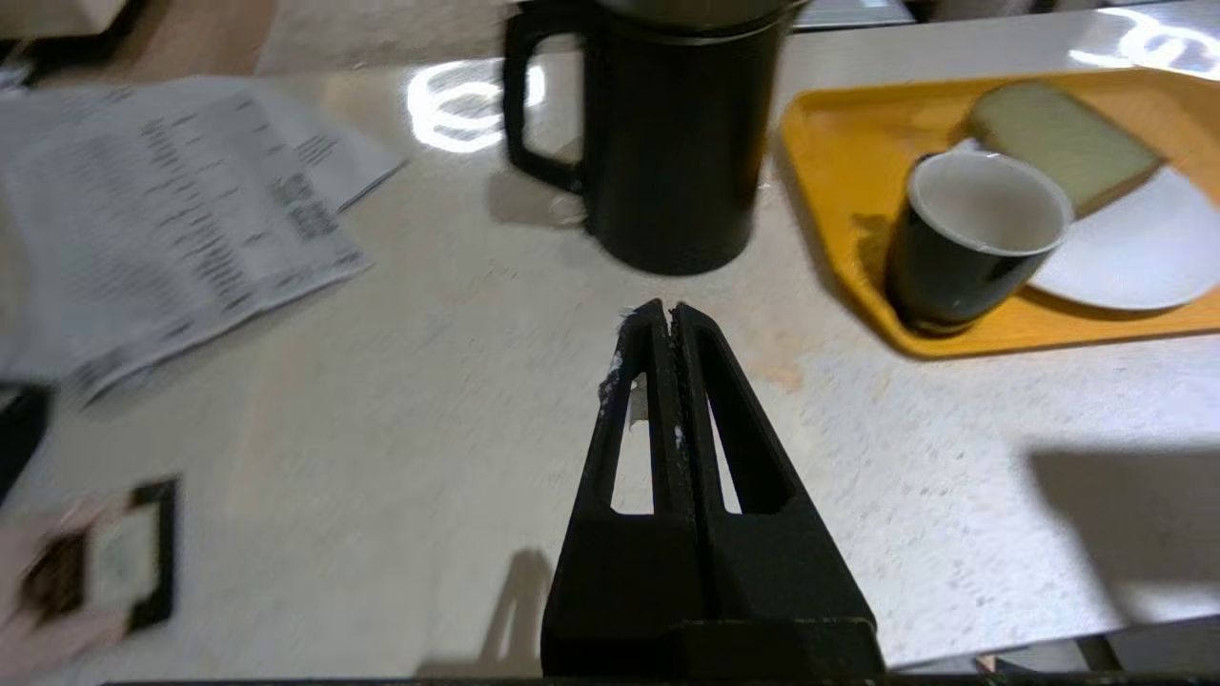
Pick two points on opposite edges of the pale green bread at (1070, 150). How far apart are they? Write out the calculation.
Physical size ≈ 13.5 cm
Opposite edges: (990, 90), (1127, 192)
Apparent size = √((1127 - 990)² + (192 - 90)²) = 171 px
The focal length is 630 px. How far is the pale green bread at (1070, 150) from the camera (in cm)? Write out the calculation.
Depth = focal length · physical size / apparent size = 630 · 13.5 / 171 = 49.7 cm
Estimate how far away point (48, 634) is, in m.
0.33
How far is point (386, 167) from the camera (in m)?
0.54
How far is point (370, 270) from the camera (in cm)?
47.2
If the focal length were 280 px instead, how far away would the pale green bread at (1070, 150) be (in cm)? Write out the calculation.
Depth = focal length · physical size / apparent size = 280 · 13.5 / 171 = 22.1 cm
